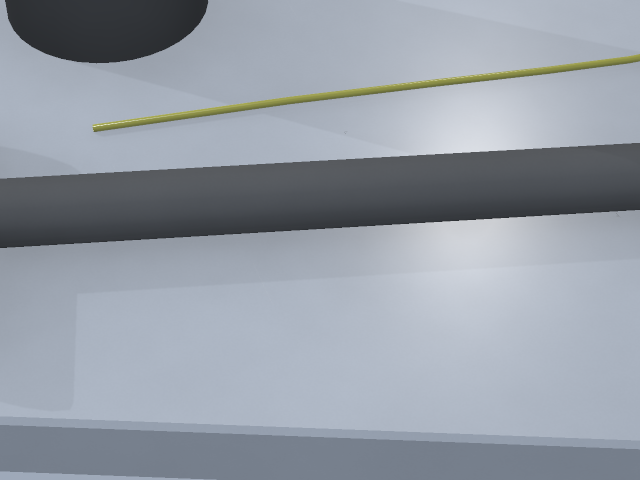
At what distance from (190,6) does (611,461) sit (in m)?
0.265

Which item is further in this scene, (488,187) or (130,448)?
(488,187)

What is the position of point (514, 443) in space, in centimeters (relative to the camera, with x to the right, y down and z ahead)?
(6.3, 6.6, 45.8)

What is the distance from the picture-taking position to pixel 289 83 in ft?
1.914

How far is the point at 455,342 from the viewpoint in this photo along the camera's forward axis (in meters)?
0.486

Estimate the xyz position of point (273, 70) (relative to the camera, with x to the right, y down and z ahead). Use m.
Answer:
(-0.019, -0.071, 0.589)

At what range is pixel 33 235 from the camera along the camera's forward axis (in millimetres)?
501

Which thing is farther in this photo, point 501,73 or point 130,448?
point 501,73

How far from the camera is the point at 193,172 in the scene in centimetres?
50.7

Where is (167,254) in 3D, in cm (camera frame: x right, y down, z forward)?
(-5.5, 0.5, 51.3)

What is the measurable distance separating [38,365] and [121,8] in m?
0.168

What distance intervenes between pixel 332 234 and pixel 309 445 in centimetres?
9.1

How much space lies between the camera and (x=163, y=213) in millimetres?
501

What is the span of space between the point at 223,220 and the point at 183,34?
12.9 centimetres

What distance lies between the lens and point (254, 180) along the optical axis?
505 mm

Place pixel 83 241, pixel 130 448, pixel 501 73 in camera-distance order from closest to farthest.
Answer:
pixel 130 448, pixel 83 241, pixel 501 73

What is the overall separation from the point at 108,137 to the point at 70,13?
0.186 feet

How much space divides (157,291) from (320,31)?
0.535ft

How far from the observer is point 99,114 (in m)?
0.568

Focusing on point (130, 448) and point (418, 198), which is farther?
point (418, 198)

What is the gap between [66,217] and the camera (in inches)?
19.62

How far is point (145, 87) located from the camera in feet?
1.904

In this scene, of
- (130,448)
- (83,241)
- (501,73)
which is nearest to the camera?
(130,448)
